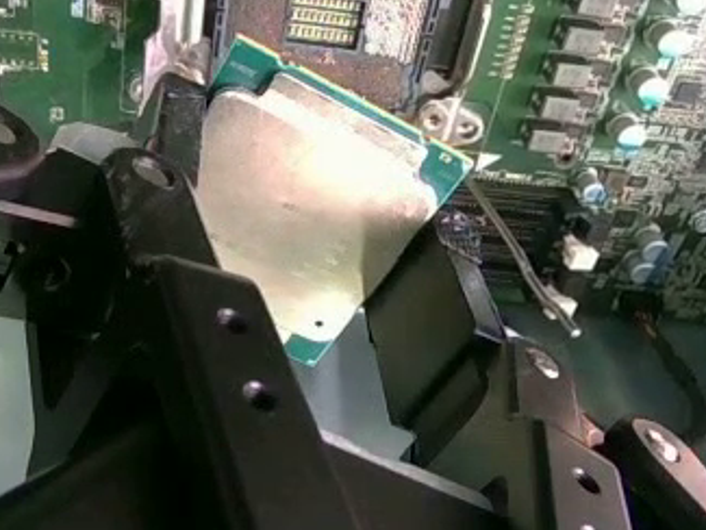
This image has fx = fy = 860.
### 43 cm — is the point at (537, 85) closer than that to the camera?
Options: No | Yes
Yes

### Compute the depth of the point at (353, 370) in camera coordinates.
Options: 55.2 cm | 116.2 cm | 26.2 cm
26.2 cm

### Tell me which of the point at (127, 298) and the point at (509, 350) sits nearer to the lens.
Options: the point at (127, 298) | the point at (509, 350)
the point at (127, 298)

